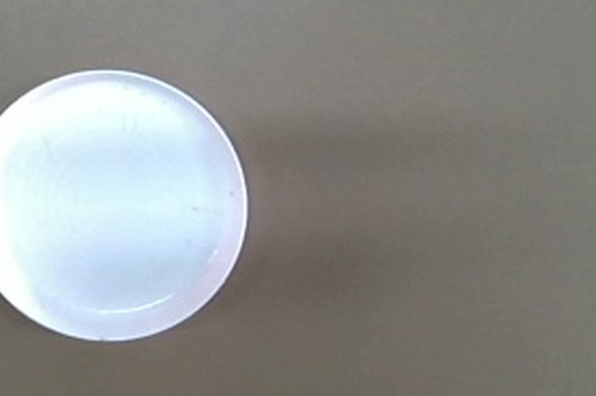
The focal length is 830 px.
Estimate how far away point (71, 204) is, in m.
0.56
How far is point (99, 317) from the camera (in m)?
0.57
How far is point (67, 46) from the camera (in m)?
0.55
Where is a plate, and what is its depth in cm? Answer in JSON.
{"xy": [108, 198], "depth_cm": 56.3}
